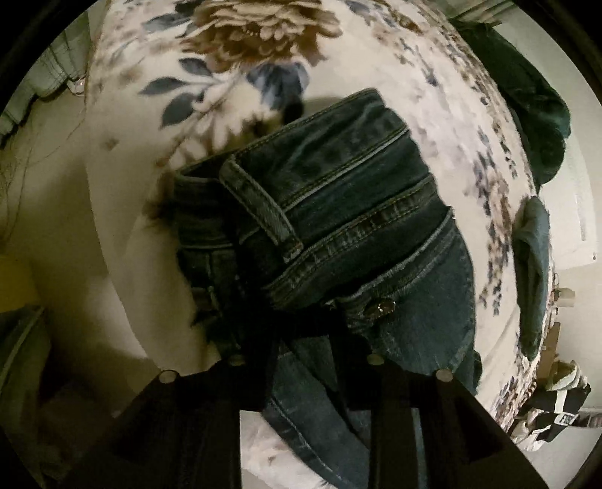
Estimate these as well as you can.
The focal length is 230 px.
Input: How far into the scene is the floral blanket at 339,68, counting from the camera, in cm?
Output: 14.6
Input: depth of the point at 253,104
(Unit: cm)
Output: 13.2
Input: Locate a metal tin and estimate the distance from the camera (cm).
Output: not in view
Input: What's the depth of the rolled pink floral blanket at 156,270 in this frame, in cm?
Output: no rolled pink floral blanket in this image
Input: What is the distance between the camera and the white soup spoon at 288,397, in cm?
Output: no white soup spoon in view
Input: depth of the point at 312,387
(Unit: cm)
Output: 12.2
